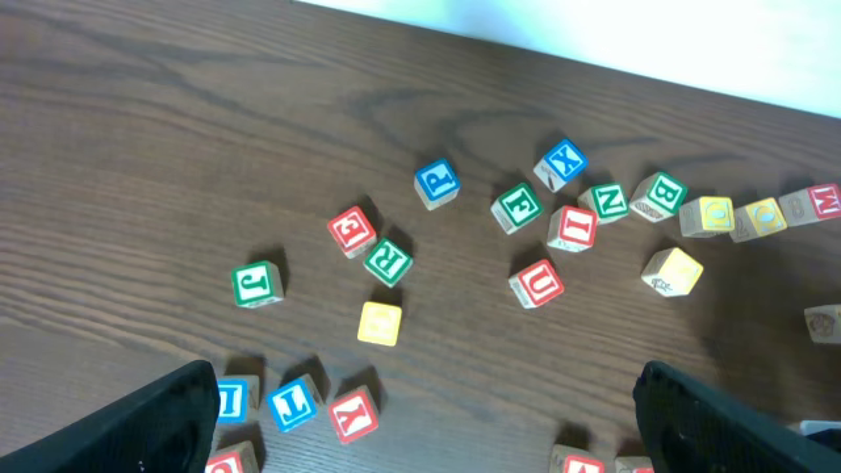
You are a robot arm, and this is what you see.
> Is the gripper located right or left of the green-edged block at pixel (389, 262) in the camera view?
right
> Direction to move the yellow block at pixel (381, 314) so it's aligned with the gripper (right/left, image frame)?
right
